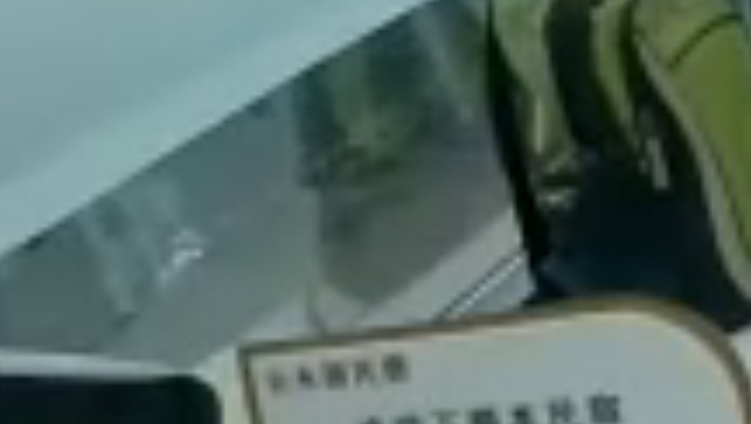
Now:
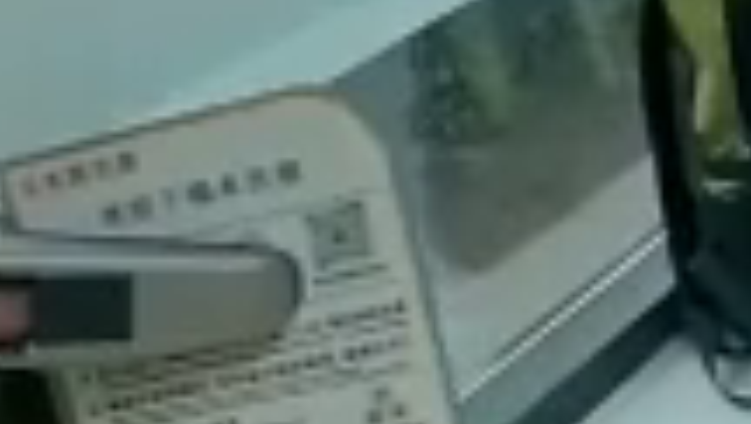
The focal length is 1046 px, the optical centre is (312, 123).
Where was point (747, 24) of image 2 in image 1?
[566, 55]
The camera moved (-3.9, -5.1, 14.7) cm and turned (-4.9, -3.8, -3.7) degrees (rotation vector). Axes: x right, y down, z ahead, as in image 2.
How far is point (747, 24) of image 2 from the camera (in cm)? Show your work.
Same point in image 1: (566, 55)
Lens distortion: too large to triangulate
Depth ≈ 83.0 cm
